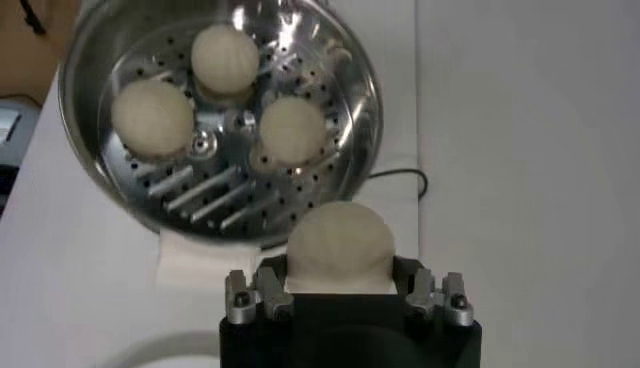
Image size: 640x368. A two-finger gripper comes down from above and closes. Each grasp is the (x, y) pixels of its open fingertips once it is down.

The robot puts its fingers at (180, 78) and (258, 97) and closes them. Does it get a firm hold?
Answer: No

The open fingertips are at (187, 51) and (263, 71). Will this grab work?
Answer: Yes

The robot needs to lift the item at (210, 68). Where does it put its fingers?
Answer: [[184, 59], [264, 70]]

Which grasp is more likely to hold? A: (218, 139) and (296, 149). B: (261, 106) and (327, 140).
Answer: B

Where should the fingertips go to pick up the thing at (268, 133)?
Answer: [[256, 114], [325, 151]]

